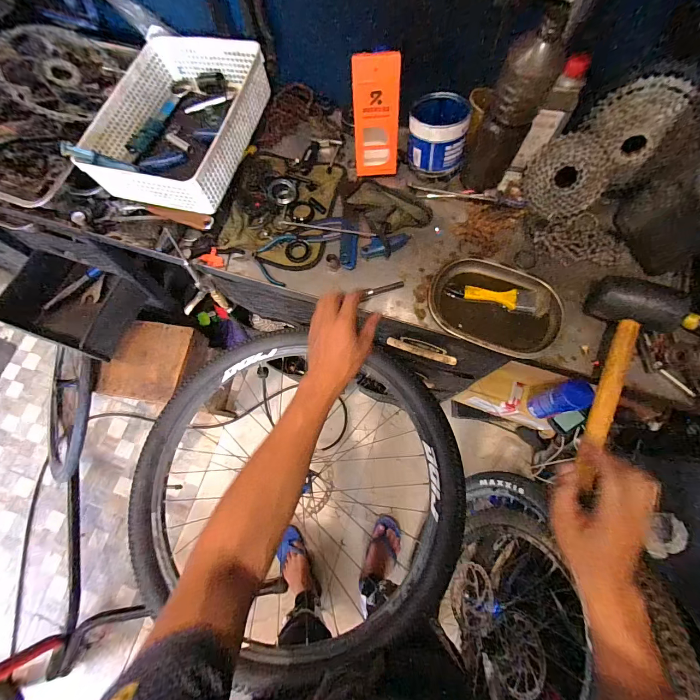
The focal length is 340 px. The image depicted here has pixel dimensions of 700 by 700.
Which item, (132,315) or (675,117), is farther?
(132,315)

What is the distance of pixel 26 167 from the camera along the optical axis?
0.660 metres

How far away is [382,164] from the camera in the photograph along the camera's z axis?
63.4 cm

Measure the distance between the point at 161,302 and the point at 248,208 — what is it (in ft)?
1.855

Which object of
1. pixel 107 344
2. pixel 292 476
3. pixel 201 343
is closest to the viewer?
pixel 292 476

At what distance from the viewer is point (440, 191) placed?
0.626m

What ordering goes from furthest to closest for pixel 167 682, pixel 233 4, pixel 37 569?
pixel 37 569, pixel 233 4, pixel 167 682

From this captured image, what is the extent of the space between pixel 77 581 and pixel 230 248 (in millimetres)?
1337

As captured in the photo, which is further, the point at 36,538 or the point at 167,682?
the point at 36,538

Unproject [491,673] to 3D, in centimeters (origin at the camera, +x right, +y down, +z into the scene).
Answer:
(35.6, 81.6, 85.2)

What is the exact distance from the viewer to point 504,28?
45.3 cm

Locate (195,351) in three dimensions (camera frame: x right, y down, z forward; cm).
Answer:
(-50.6, 0.6, 110.7)

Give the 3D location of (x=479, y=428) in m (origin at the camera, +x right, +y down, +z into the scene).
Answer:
(0.502, 0.303, 1.307)

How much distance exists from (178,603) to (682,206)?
782 mm

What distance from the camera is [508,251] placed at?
603 mm

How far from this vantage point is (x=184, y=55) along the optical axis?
0.673 metres

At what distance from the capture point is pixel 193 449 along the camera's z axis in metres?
1.360

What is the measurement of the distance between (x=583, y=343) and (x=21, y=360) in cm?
205.4

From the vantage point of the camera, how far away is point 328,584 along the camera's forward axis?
47.39 inches

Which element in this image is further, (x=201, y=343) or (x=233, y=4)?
(x=201, y=343)

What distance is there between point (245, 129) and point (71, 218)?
0.387 m

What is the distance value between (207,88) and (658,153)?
0.835m

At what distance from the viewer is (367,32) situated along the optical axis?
568mm
